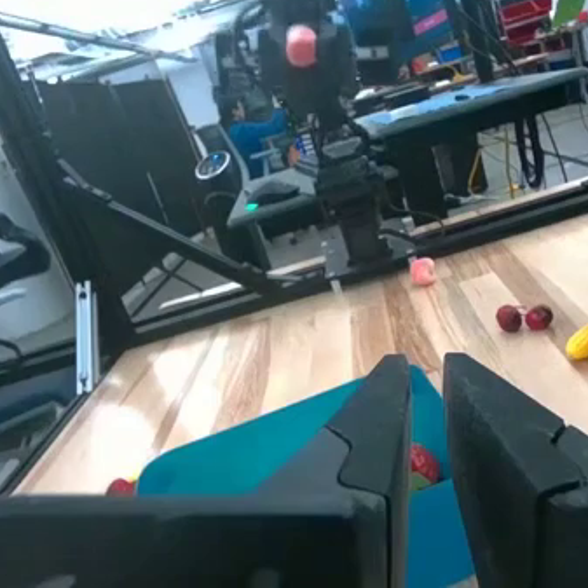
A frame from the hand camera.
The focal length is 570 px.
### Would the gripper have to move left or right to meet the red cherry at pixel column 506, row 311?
right

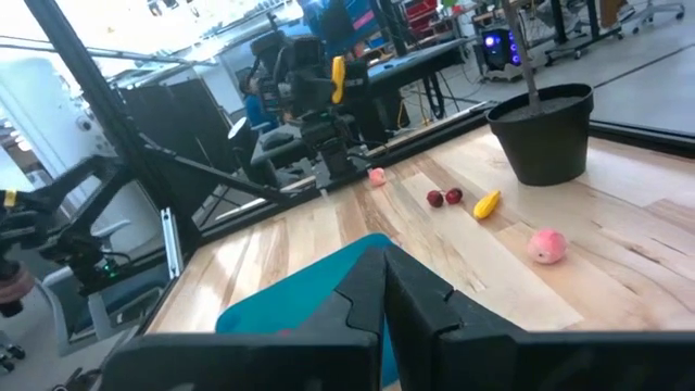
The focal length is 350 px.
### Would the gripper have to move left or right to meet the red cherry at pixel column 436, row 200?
right

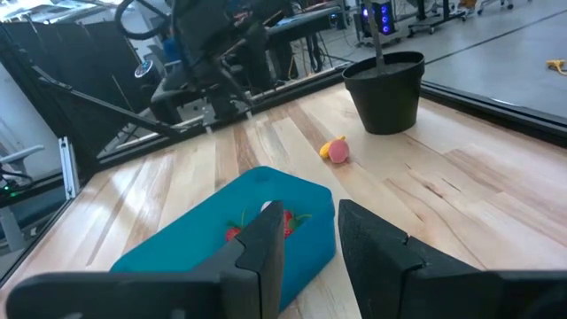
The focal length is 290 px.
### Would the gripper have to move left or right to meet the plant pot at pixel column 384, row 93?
right

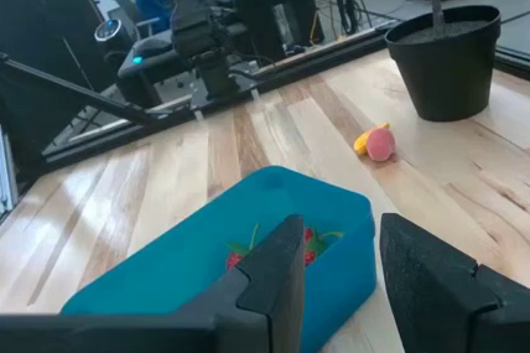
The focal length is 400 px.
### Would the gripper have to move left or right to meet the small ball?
right

